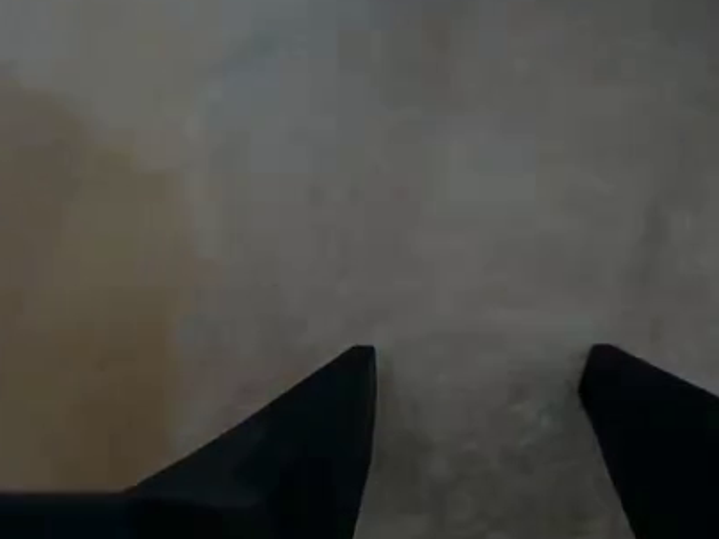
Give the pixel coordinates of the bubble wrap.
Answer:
(476, 212)

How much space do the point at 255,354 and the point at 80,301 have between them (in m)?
0.038

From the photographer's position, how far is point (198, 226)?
0.383 ft

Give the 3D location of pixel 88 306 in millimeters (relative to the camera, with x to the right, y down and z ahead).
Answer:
(-53, 7, 119)

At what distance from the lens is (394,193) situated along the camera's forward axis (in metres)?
0.113

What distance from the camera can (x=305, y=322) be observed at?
4.39 inches

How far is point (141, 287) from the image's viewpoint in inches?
4.61

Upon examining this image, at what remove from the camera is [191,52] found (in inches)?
4.91

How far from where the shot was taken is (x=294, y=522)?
0.063m

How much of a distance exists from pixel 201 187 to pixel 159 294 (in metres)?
0.022

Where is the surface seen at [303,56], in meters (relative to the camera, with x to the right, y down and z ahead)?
(-0.011, -0.043, 0.119)

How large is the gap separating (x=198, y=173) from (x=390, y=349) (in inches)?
2.04

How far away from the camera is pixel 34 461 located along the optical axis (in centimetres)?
11.6

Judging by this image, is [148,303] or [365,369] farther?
[148,303]

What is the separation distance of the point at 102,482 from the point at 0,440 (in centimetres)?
2.3

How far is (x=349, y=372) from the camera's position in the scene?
0.092 metres
